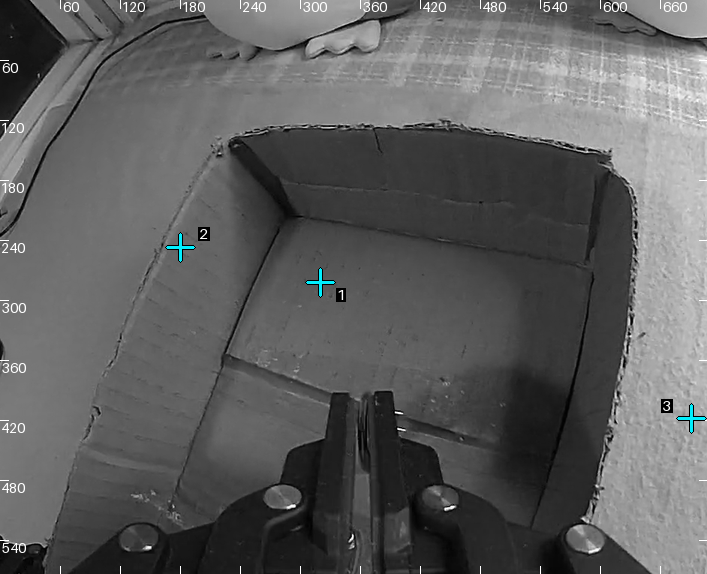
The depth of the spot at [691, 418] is 14.4 cm.
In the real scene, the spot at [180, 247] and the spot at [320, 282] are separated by 6.7 cm, point to point.
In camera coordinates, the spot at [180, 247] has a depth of 18.8 cm.
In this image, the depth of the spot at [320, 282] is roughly 21.7 cm.
